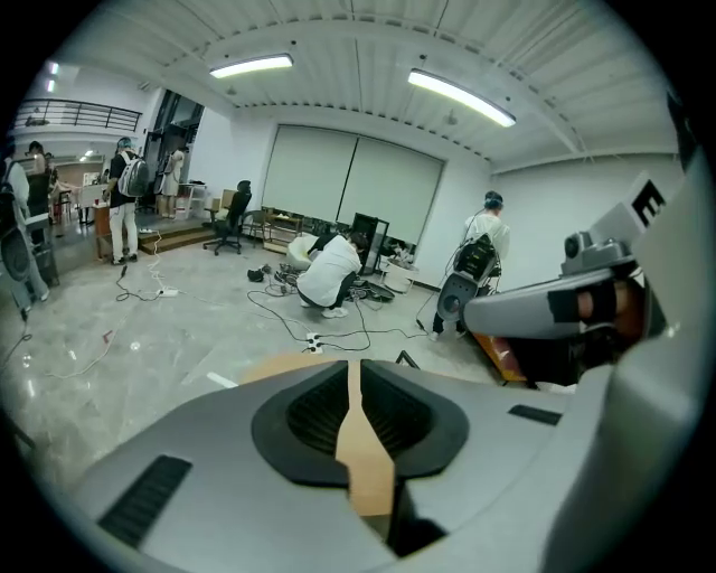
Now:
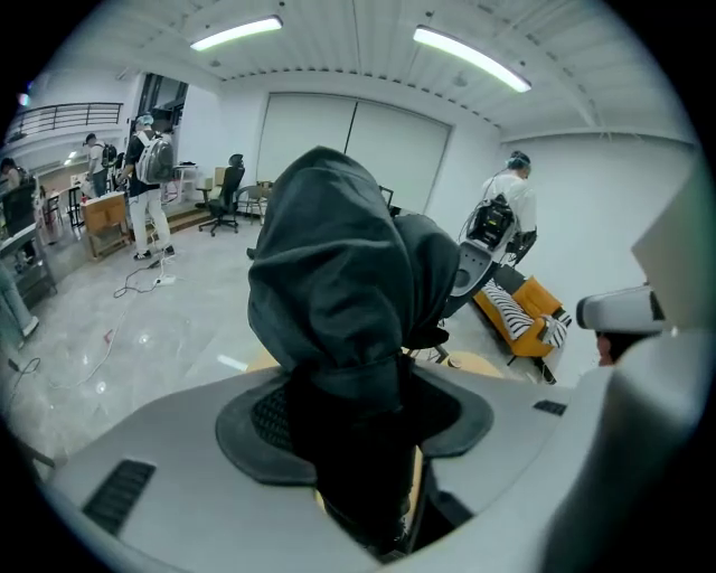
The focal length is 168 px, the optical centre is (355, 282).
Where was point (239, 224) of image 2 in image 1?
[243, 246]
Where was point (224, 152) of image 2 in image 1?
[233, 176]
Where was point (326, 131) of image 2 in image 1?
[328, 164]
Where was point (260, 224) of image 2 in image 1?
[262, 247]
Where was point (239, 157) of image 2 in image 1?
[247, 183]
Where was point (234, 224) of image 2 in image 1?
[237, 245]
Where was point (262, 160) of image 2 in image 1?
[268, 187]
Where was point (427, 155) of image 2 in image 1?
[422, 188]
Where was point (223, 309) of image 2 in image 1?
[221, 326]
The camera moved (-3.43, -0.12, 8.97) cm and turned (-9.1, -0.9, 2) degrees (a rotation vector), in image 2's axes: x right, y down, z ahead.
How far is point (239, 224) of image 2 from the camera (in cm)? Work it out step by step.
In image 1: (243, 246)
Lens distortion: too large to triangulate
Estimated depth ≈ 250.5 cm
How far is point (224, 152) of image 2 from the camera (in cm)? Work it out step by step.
In image 1: (233, 176)
Lens distortion: too large to triangulate
Estimated depth ≈ 231.3 cm
